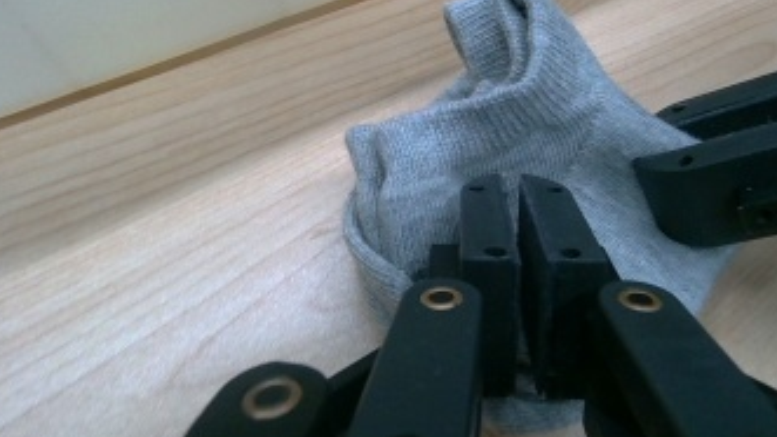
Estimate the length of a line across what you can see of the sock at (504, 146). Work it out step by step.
True size ≈ 6.7 cm
Endpoints: (350, 152), (695, 139)
Size in the image = √((695 − 350)² + (152 − 139)²) = 345 px
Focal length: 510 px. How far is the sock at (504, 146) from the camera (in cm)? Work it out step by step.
Distance from the camera = focal length × true size / size in the image = 510 × 6.7 / 345 = 9.9 cm
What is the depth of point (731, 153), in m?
0.093
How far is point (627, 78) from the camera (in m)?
0.158
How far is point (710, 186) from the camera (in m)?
0.093
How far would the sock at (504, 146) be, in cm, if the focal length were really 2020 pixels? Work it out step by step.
Distance from the camera = focal length × true size / size in the image = 2020 × 6.7 / 345 = 39.2 cm
